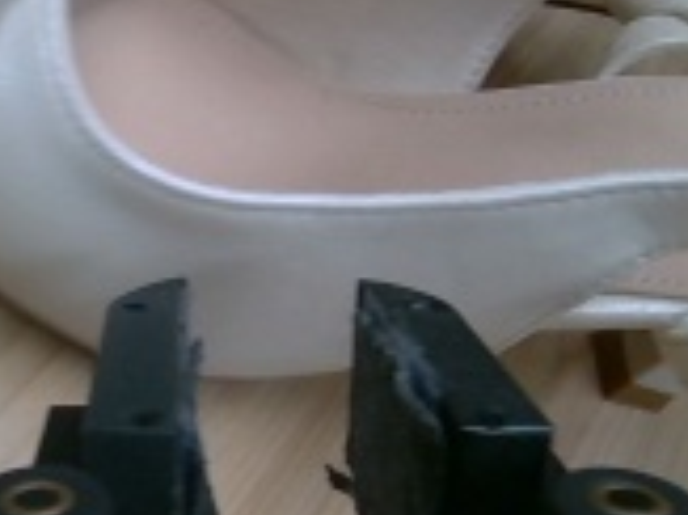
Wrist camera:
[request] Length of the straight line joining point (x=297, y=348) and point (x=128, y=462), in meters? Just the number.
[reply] 0.054
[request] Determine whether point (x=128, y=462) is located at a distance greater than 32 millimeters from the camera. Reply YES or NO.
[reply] YES
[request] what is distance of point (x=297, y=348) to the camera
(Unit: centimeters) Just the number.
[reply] 12.6
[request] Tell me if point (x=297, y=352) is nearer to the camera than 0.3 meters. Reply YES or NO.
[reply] YES
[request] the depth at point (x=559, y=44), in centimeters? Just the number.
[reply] 24.3
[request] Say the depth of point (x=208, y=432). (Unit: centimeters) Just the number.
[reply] 14.6
